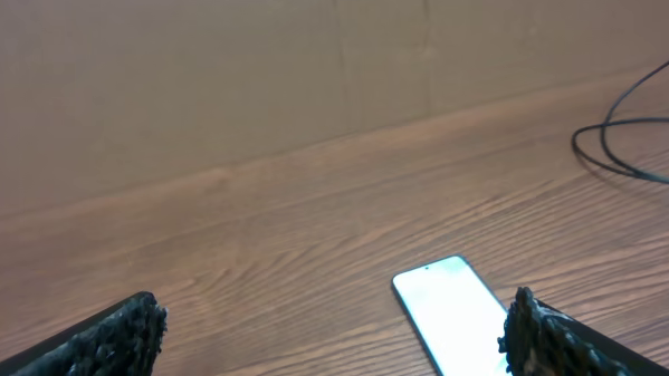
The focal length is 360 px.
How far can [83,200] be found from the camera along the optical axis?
58.2 centimetres

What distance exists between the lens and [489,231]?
0.385m

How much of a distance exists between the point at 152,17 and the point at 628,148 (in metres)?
0.663

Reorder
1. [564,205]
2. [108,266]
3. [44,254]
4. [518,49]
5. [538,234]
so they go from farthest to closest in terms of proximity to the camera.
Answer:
1. [518,49]
2. [44,254]
3. [108,266]
4. [564,205]
5. [538,234]

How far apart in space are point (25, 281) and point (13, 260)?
0.063m

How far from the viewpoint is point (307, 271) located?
37.9 cm

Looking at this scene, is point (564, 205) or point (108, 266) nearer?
point (564, 205)

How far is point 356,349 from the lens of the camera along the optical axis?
298 mm

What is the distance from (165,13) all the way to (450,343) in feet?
1.707

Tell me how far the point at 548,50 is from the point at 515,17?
4.03 inches

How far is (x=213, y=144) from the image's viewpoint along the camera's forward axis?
1.931 ft

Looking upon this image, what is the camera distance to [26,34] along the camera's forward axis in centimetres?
46.6

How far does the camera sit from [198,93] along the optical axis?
546 millimetres

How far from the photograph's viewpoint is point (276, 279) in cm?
37.6

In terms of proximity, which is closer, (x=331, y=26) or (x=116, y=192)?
(x=331, y=26)

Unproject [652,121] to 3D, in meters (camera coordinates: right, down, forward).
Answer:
(0.469, -0.099, 0.520)

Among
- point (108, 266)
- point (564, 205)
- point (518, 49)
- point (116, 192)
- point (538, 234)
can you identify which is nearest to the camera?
point (538, 234)

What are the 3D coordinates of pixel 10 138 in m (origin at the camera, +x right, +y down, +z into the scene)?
(-0.462, -0.070, 0.520)

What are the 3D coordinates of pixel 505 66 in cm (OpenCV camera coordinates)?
(30.5, -21.7, 63.7)

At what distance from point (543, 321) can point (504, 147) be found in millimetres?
491

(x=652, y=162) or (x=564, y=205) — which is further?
(x=652, y=162)

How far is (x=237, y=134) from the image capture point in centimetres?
59.0

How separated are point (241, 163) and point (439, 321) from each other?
41.9 cm
